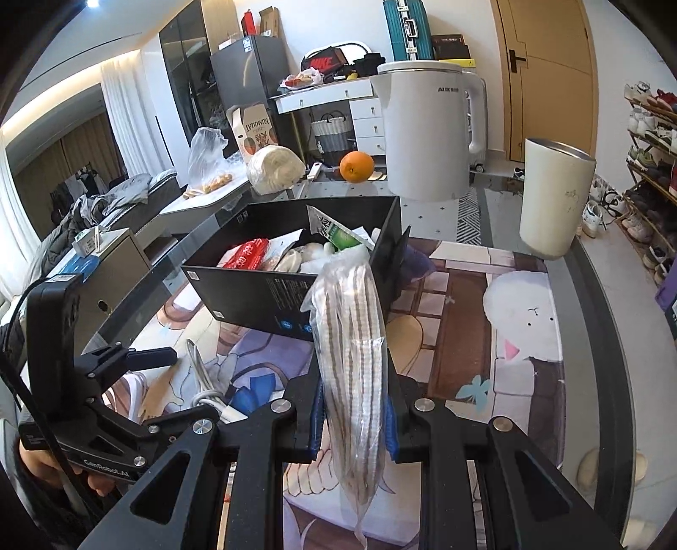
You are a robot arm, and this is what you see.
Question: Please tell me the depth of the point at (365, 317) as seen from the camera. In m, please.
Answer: 0.096m

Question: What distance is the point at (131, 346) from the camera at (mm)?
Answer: 238mm

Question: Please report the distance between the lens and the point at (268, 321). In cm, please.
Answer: 20.9cm

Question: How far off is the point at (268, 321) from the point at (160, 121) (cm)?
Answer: 366.6cm

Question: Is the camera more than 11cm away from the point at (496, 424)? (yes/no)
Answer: No

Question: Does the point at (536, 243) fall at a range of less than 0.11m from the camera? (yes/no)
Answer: No

